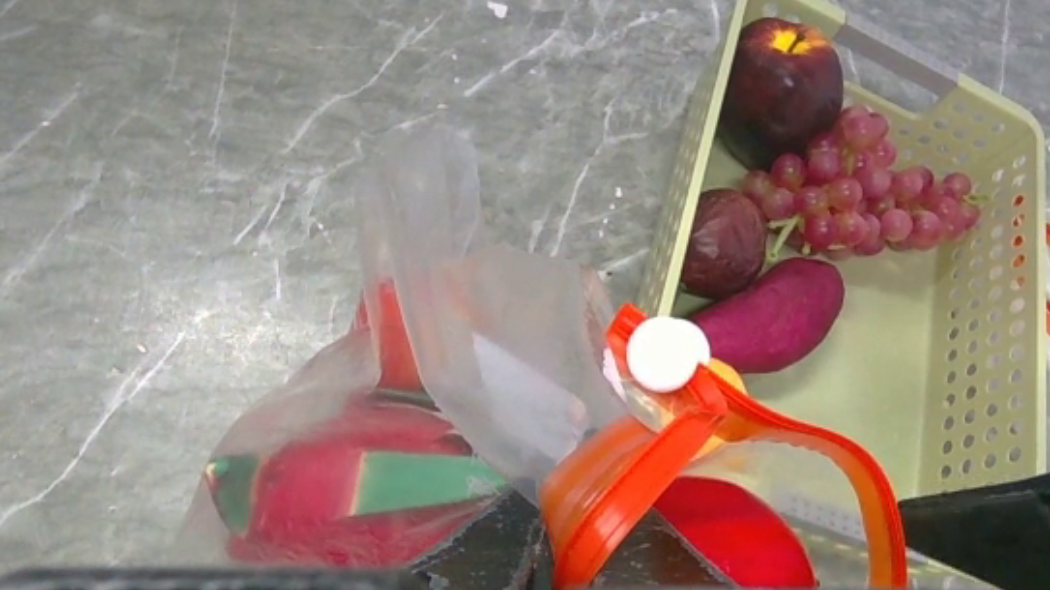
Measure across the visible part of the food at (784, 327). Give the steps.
Physical size: about 4.6 cm
Opposite edges: (756, 281), (802, 357)
Size in pixels = sqrt((802 - 756)^2 + (357 - 281)^2) = 89 px
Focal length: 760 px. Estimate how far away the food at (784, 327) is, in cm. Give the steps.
Distance from the camera = focal length * physical size / size in pixels = 760 * 4.6 / 89 = 39.3 cm
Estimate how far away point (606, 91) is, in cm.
45.8
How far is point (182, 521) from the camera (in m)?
0.31
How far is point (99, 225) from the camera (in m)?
0.34
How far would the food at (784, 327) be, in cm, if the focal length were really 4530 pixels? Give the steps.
Distance from the camera = focal length * physical size / size in pixels = 4530 * 4.6 / 89 = 234.1 cm
